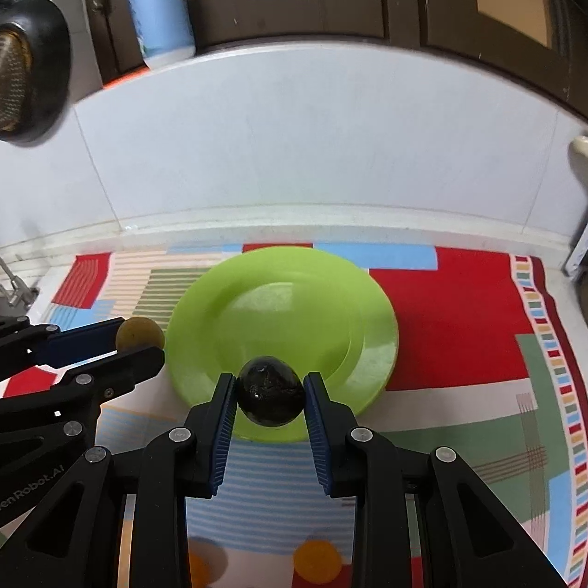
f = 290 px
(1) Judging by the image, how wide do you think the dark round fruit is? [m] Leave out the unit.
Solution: 0.027
